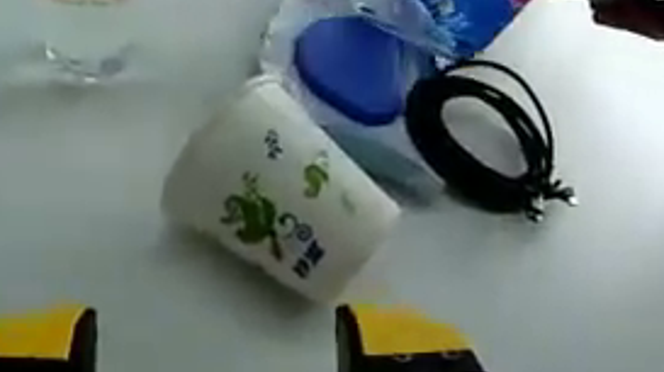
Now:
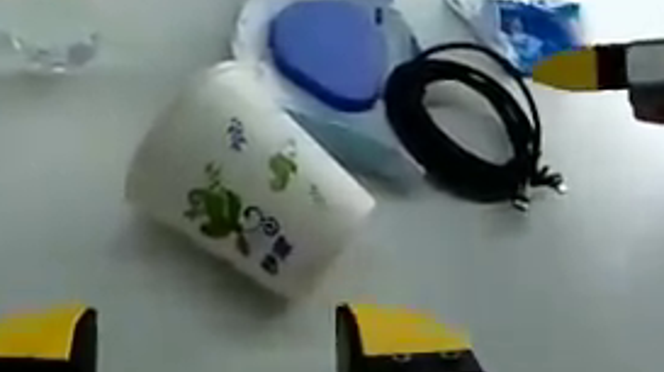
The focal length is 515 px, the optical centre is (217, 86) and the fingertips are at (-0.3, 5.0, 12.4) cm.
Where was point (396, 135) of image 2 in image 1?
[416, 148]
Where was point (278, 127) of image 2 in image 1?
[311, 139]
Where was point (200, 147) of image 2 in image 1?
[238, 156]
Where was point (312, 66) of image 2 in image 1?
[336, 81]
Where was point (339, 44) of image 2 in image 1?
[361, 61]
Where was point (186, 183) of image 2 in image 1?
[223, 191]
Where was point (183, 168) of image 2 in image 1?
[221, 177]
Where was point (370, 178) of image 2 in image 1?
[395, 189]
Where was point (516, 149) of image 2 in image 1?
[530, 163]
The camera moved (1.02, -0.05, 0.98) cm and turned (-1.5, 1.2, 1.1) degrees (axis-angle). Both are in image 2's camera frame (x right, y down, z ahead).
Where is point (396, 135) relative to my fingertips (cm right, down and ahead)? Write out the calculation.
Match in image 1: (416, 148)
Lens distortion: small
With the camera's turn undone = (416, 148) rotated by (1.5, -1.2, -1.1) degrees = (404, 130)
Shift in x = 404 - 396 = 8 px, too small to triangulate
Depth ≈ 27.1 cm
Right of the camera ≈ 9.8 cm
Down from the camera ≈ 2.7 cm
Offset = (right, down, depth) - fingertips = (9.8, 2.7, 27.1) - (-0.3, 5.0, 12.4) = (10.1, -2.3, 14.7) cm
Is that point where the fingertips would close? no
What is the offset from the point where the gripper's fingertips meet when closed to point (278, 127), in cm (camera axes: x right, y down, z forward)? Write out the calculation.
Match in image 1: (311, 139)
Lens distortion: small
With the camera's turn undone = (311, 139) rotated by (1.5, -1.2, -1.1) degrees = (301, 124)
Shift in x = 301 - 278 = 23 px
Pixels from centre = 301 - 217 = 84 px
Depth = (focal length · move right - pixels from centre · move ahead) / shift = (515 · 1.02 - 84 · 0.98) / 23 = (525.3 - 82.32) / 23 = 442.98 / 23 = 19.3 cm
Right of the camera = (x - centre x) · depth / focal length = (278 - 217) · 19.3 / 515 = 2.3 cm
Down from the camera = (y - centre y) · depth / focal length = (127 - 86) · 19.3 / 515 = 1.5 cm
Offset = (right, down, depth) - fingertips = (2.3, 1.5, 19.3) - (-0.3, 5.0, 12.4) = (2.6, -3.5, 6.9) cm
Is that point where the fingertips would close? no
